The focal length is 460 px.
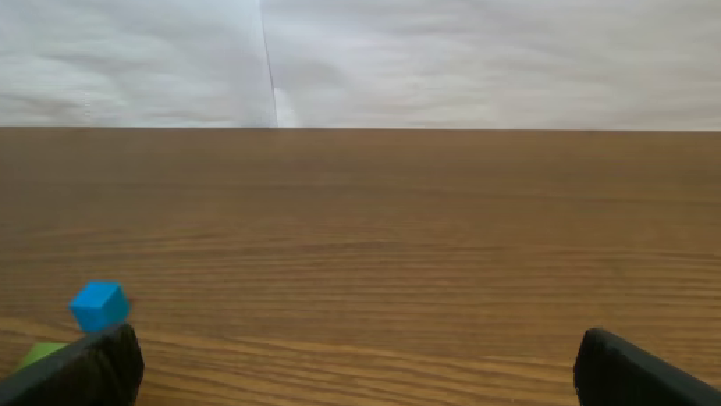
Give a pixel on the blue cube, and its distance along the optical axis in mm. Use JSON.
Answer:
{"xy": [99, 305], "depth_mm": 327}

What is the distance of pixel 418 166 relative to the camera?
0.54 metres

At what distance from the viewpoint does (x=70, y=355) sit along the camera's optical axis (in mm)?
79

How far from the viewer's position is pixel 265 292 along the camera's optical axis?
1.204 ft

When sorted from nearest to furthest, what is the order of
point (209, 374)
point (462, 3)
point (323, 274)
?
point (209, 374), point (323, 274), point (462, 3)

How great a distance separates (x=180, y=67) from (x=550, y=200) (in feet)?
1.68

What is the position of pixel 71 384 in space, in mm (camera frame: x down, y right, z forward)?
(31, -49, 76)

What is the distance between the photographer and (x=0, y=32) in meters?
0.64

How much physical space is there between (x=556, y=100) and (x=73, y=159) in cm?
64.0

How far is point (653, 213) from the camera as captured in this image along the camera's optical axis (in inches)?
17.07

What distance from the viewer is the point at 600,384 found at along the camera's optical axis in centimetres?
8.8

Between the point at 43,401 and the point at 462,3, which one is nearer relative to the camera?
the point at 43,401

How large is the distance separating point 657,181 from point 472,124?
0.23 meters

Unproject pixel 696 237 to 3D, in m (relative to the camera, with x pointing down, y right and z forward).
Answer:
(0.030, 0.295, 0.400)

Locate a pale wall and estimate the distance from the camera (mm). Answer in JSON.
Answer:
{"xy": [469, 38], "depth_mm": 557}

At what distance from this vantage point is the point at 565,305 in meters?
0.34

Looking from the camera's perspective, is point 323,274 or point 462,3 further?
point 462,3

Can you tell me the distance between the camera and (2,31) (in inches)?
25.32

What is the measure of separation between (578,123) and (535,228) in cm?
24.5
